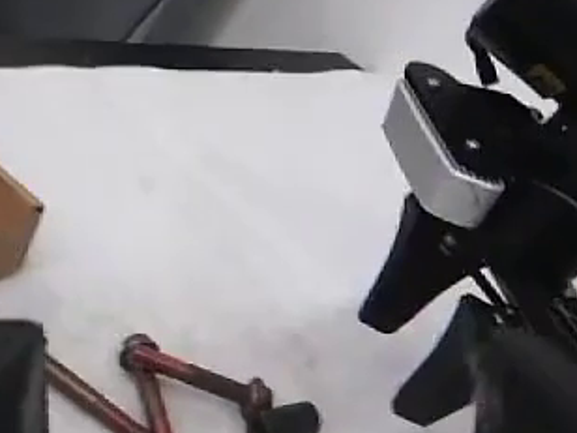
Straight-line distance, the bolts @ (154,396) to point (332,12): 27.6 in.
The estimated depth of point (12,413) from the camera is 4.1 in.
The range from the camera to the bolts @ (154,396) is 16.5 in.
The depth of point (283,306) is 21.4 in.
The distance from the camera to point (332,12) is 40.9 in.
